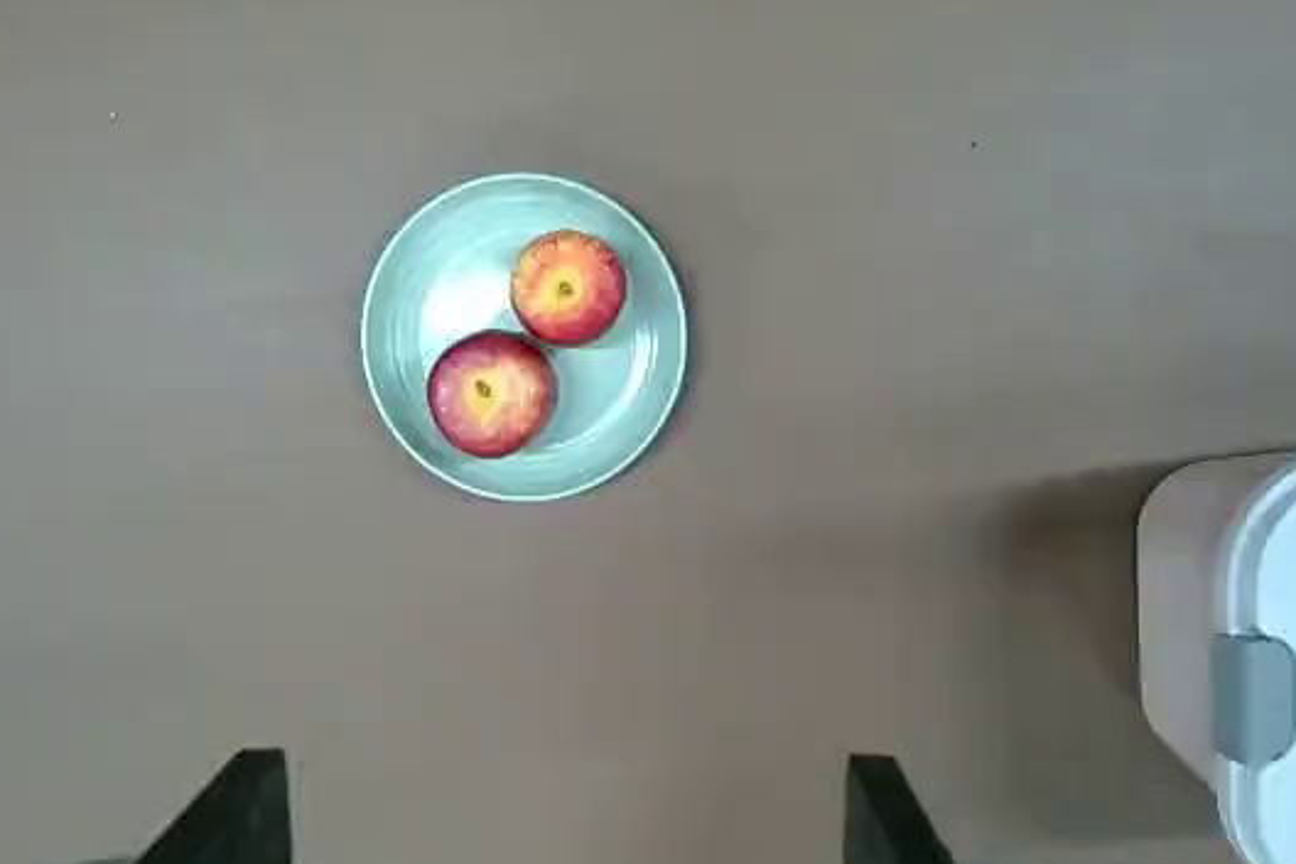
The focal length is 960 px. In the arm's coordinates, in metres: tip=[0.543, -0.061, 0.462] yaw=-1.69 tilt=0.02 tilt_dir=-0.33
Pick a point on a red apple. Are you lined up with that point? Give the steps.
Red apple: pixel (489, 384)
Where the gripper would land: (618, 467)
Gap right in the image ≈ -0.073 m
Gap up in the image ≈ 0.054 m
Image right, in the arm's axes = (cos(yaw), sin(yaw)) = (cos(-1.69), sin(-1.69)) = (-0.119, -0.993)
Image up, in the arm's axes = (-sin(yaw), cos(yaw)) = (0.993, -0.119)
Move = gap right × image right + gap up × image up = -0.073 × (-0.119, -0.993) + 0.054 × (0.993, -0.119) = (0.062, 0.066) m
New position = tip + move = (0.543, -0.061) + (0.062, 0.066) = (0.605, 0.005) m
Length of the move = √(0.062² + 0.066²) = 0.091 m
Lined up (within 0.02 m)? 0.091 ≥ 0.02, so no
